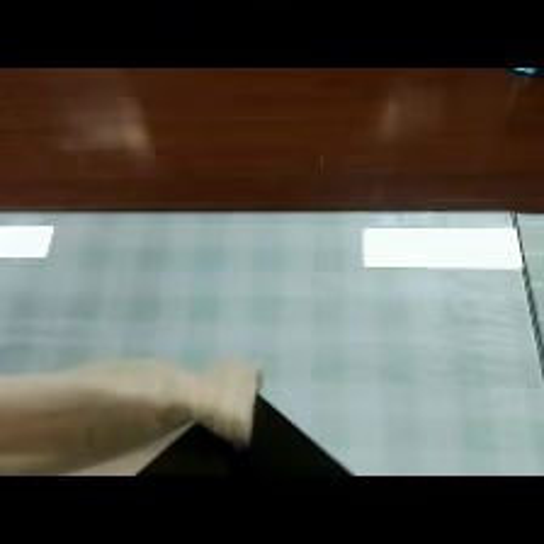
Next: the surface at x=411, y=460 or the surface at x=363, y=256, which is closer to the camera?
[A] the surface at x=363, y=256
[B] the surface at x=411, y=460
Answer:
B
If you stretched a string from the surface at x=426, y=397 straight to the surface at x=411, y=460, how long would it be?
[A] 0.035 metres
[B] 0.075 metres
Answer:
B
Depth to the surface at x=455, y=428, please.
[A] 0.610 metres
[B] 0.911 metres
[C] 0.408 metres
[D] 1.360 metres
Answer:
A
